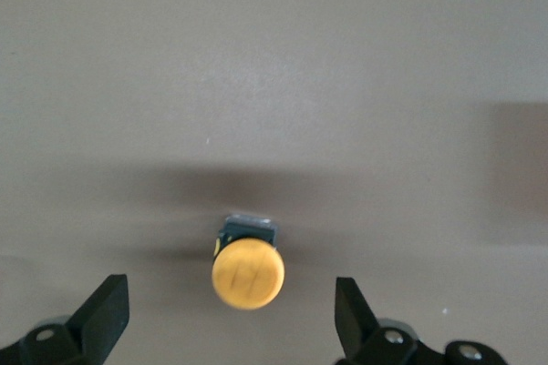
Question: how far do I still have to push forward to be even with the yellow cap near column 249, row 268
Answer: 1.0 inches

